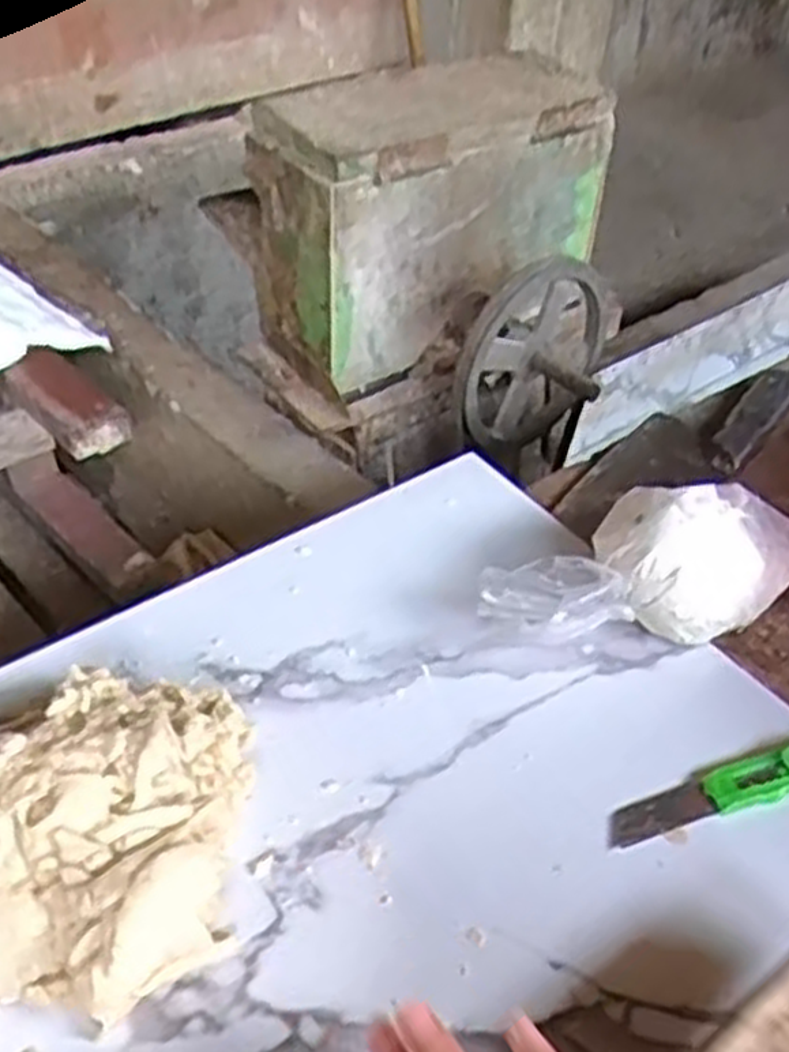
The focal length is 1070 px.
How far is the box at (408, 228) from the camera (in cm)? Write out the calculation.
Opposite edges: (245, 172), (607, 172)
Physical span ~ 36.0 cm
Span in pixels = 607 - 245 = 362 px
Depth = focal length * physical span / span in pixels = 1070 * 36.0 / 362 = 106.4 cm
